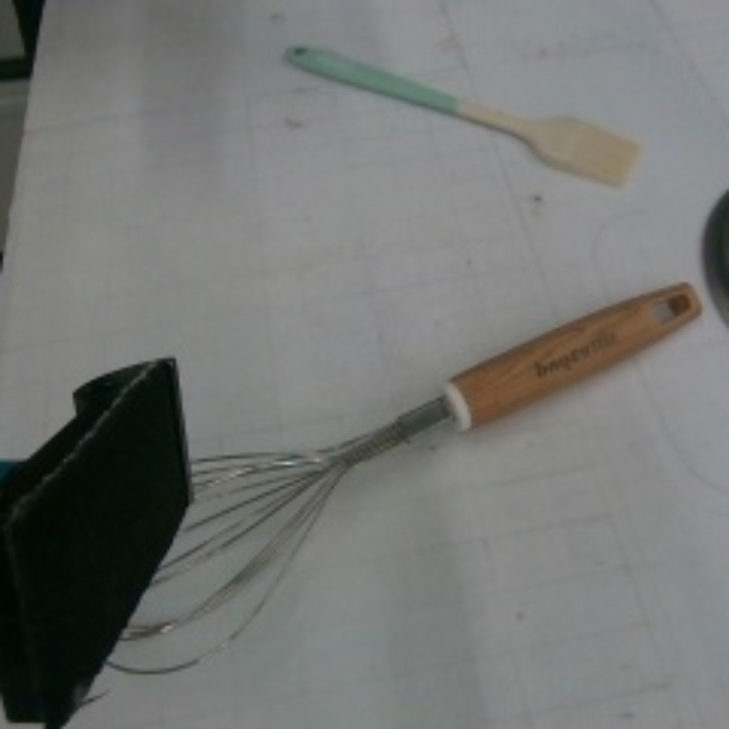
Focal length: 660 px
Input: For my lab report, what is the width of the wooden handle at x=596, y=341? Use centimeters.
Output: 2.1 cm.
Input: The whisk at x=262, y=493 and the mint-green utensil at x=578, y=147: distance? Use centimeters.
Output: 22.7 cm.
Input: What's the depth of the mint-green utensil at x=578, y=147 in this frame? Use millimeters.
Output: 330 mm.
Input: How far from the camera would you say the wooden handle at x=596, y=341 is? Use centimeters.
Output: 26.0 cm.
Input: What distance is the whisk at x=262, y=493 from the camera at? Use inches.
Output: 9.8 in.
